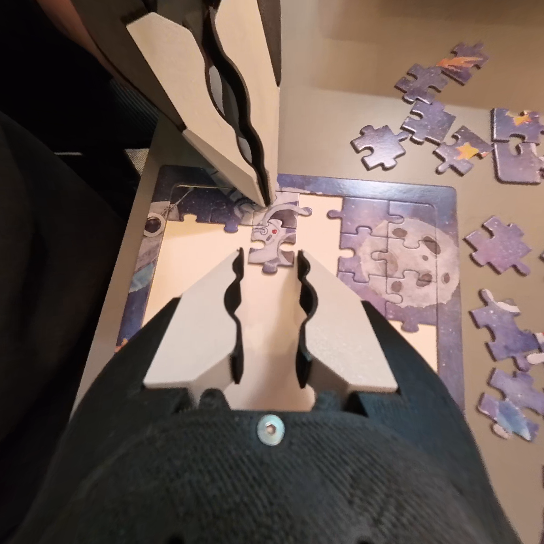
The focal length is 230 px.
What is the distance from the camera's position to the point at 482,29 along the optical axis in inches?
7.31

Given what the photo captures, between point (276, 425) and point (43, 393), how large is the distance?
16.8cm

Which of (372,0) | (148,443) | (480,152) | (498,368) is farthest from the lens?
(372,0)

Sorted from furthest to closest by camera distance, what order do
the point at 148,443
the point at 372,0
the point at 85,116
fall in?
the point at 85,116, the point at 372,0, the point at 148,443

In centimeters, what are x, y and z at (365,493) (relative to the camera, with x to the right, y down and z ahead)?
(1.7, 4.0, 4.1)

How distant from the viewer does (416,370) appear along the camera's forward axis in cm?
6.6

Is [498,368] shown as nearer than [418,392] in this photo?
No

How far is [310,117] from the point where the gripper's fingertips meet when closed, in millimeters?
114

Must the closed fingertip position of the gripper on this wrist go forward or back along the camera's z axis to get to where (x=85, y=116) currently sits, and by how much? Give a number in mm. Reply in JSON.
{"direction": "forward", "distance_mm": 68}

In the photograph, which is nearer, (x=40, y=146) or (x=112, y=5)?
(x=112, y=5)

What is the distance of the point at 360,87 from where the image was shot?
18.1cm

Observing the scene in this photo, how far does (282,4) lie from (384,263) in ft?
0.81

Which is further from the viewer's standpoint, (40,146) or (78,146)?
(78,146)

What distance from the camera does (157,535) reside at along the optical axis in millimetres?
37

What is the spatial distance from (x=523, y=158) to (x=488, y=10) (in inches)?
5.48

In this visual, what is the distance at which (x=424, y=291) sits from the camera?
147 mm

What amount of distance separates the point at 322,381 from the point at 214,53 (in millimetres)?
158

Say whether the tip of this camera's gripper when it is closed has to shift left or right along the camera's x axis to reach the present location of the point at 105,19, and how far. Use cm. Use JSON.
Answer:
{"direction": "left", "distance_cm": 6.7}

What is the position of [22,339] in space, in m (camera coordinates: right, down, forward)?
(-0.142, 0.039, 0.130)

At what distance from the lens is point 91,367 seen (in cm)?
14.7

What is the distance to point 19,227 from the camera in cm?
13.2

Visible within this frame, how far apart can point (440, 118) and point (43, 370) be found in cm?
31.7

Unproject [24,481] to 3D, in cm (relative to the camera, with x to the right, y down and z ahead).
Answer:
(-14.4, 12.2, 13.3)

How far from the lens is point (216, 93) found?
0.615 feet

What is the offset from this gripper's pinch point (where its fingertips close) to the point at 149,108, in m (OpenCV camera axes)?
(-0.122, -0.149, 0.075)

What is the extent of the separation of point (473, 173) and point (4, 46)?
34.9 cm

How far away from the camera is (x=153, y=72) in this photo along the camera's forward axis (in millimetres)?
104
